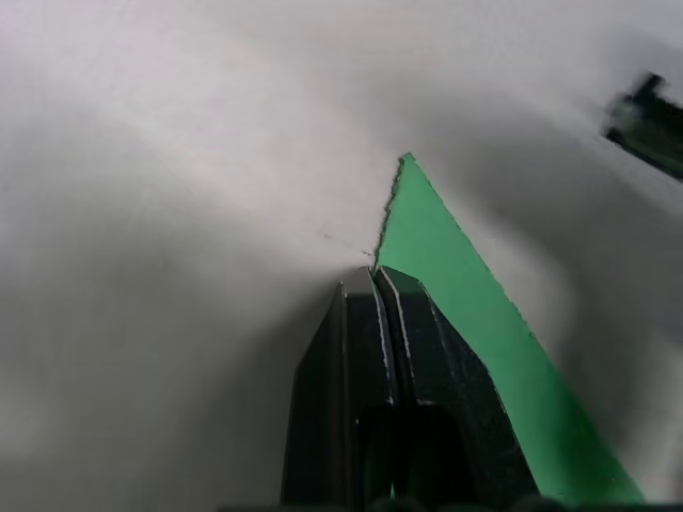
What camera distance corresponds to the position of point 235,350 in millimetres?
90

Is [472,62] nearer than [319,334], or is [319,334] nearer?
[319,334]

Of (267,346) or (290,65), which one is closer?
(267,346)

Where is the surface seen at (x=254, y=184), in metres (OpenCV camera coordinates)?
(-0.022, -0.018, 0.106)

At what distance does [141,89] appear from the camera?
11.3 cm

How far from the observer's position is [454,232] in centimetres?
11.2

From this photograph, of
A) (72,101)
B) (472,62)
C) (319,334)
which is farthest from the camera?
(472,62)

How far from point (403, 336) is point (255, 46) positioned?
0.11 metres

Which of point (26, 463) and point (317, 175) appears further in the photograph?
point (317, 175)

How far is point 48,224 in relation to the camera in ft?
0.30

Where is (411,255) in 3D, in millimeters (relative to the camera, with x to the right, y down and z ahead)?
(18, 0, 106)

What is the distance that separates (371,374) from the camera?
0.205 feet

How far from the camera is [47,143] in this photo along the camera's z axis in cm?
10.1

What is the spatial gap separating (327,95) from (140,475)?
0.347ft

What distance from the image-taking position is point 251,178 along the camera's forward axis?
106 millimetres

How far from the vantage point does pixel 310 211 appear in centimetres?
10.6

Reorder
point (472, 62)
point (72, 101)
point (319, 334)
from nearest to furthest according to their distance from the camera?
1. point (319, 334)
2. point (72, 101)
3. point (472, 62)

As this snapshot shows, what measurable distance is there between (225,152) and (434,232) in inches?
2.30

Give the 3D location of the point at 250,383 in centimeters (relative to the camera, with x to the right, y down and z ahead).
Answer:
(-1.9, 2.7, 8.8)

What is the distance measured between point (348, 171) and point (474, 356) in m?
0.06

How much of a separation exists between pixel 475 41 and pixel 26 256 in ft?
0.52

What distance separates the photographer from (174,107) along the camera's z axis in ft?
0.38

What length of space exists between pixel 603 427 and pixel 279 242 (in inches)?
3.42
